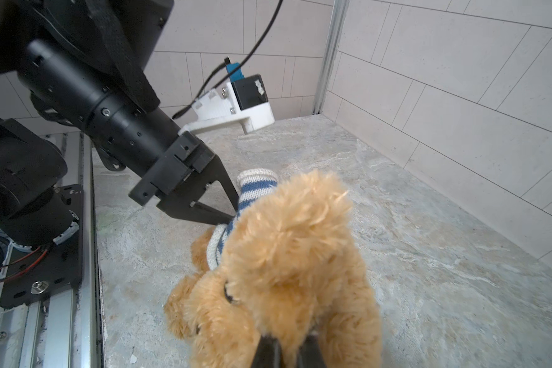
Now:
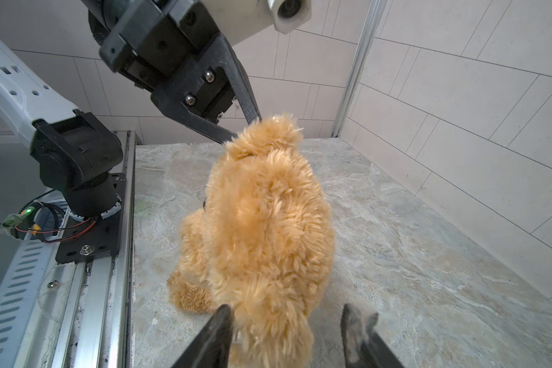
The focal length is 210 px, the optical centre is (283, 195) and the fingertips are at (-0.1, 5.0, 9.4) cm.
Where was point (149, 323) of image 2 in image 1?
[127, 362]
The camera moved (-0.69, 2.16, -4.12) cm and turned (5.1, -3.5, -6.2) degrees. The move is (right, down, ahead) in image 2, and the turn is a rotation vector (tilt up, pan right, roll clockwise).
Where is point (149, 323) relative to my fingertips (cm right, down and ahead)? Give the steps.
Same point in image 1: (127, 362)
Lens distortion: small
Without the rotation = (127, 362) rotated by (-5.1, 3.5, 6.2) degrees = (117, 368)
Disparity in y = 368 - 323 = 45 px
Pixels from centre = 368 - 195 = 173 px
Depth = (focal length × move down - pixels from centre × move ahead) / disparity = (210 × 2.16 - 173 × (-4.12)) / 45 = (453.6 - (-712.76)) / 45 = 1166.36 / 45 = 25.9 cm
Right of the camera ≈ -16.4 cm
Down from the camera ≈ 14.6 cm
Offset = (right, down, depth) - fingertips = (-16.4, 14.6, 25.9) - (-0.1, 5.0, 9.4) = (-16.3, 9.6, 16.5) cm
Between the fingers? no
